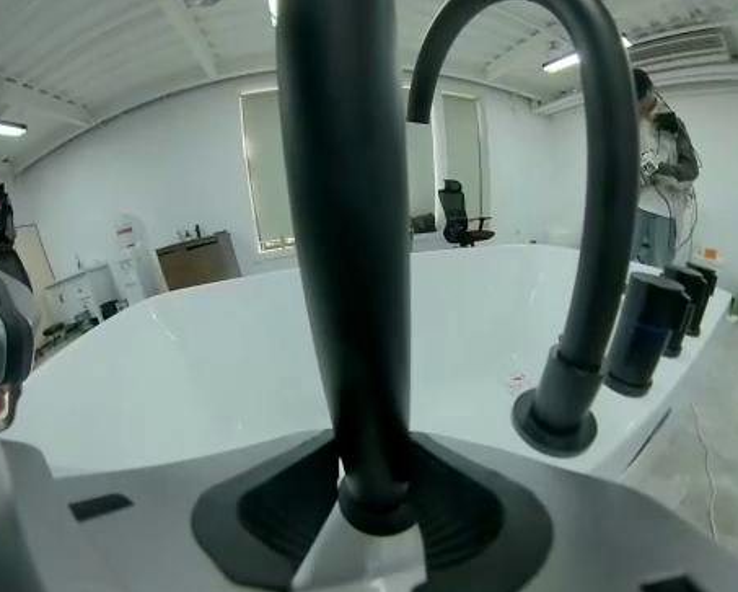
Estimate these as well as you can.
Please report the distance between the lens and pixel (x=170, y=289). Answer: ~244 centimeters
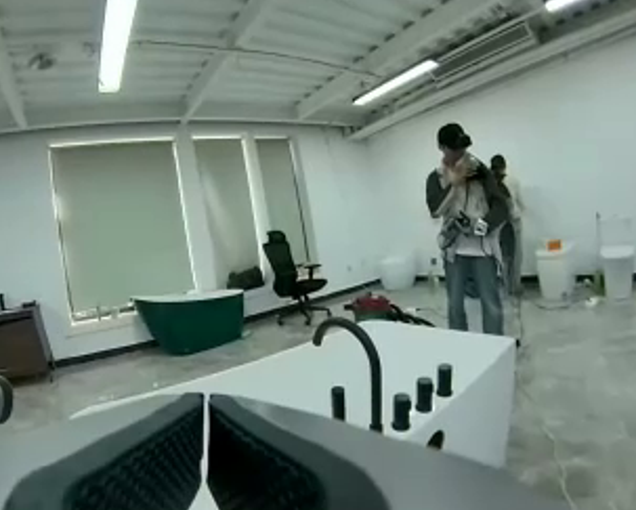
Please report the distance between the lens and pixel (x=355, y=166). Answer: ~553 centimeters
